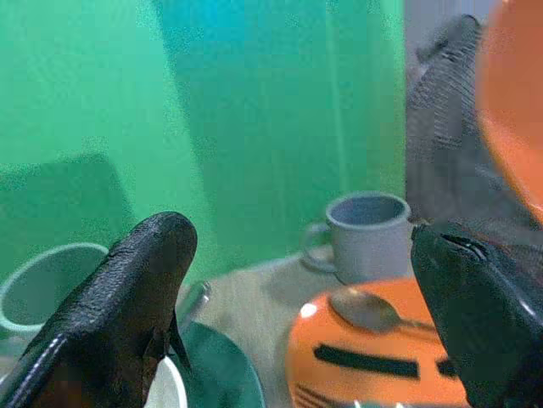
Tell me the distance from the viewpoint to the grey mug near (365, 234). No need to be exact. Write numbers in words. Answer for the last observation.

thirty-five centimetres

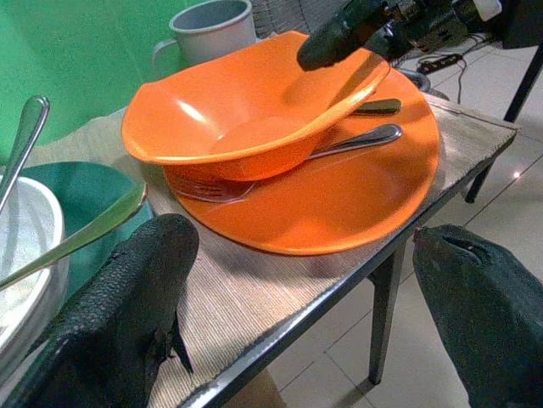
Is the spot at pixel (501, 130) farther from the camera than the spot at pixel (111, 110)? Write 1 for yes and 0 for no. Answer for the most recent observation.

0

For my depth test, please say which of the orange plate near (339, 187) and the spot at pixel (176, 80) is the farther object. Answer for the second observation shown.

the spot at pixel (176, 80)

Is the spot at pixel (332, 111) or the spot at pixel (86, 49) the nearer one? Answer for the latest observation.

the spot at pixel (332, 111)

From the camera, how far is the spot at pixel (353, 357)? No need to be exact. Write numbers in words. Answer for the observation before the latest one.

twenty-eight centimetres

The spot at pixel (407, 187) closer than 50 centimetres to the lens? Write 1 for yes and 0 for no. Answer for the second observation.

1

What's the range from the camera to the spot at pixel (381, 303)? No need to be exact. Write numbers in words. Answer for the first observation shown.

thirty-two centimetres

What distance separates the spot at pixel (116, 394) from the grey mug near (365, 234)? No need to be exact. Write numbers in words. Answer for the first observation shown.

thirty-one centimetres

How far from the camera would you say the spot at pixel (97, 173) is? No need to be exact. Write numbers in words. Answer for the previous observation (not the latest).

thirty-eight centimetres

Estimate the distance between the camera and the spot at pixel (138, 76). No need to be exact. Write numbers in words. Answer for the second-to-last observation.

thirty-six centimetres

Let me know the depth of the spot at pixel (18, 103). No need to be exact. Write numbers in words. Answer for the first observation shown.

thirty-four centimetres

